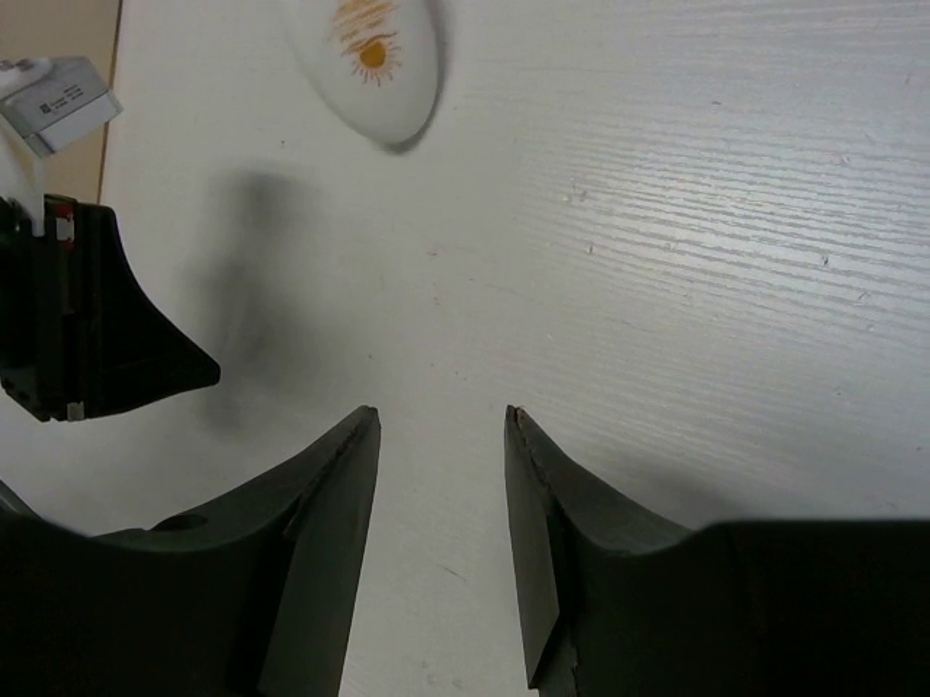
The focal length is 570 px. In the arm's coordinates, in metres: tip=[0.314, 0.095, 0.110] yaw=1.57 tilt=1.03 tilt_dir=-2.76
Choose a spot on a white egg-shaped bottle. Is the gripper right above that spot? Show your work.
White egg-shaped bottle: pixel (366, 51)
Spot straight below the gripper: (578, 405)
Gap right in the picture ≈ -0.092 m
Gap up in the picture ≈ 0.162 m
Picture right, in the arm's axes = (cos(yaw), sin(yaw)) = (cos(1.57), sin(1.57)) = (0.001, 1.000)
Picture up, in the arm's axes = (-sin(yaw), cos(yaw)) = (-1.000, 0.001)
Move = gap right × picture right + gap up × picture up = -0.092 × (0.001, 1.000) + 0.162 × (-1.000, 0.001) = (-0.162, -0.092) m
New position = tip + move = (0.314, 0.095) + (-0.162, -0.092) = (0.152, 0.003) m
Distance to move = √((-0.162)² + (-0.092)²) = 0.186 m
Lined up (within 0.02 m)? 0.186 ≥ 0.02, so no
